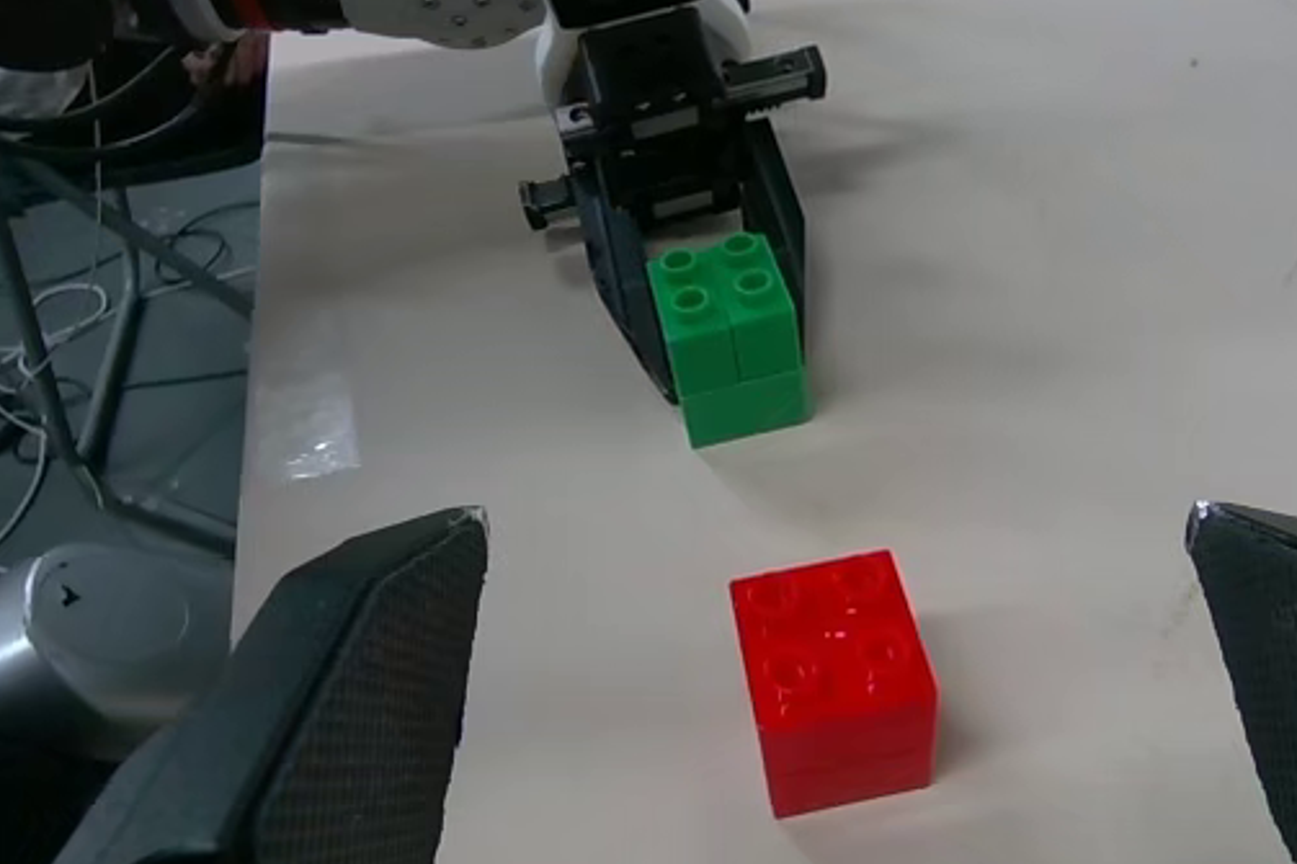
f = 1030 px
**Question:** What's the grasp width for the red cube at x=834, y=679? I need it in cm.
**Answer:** 2.8 cm

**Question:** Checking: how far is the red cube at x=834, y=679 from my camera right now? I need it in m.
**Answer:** 0.161 m

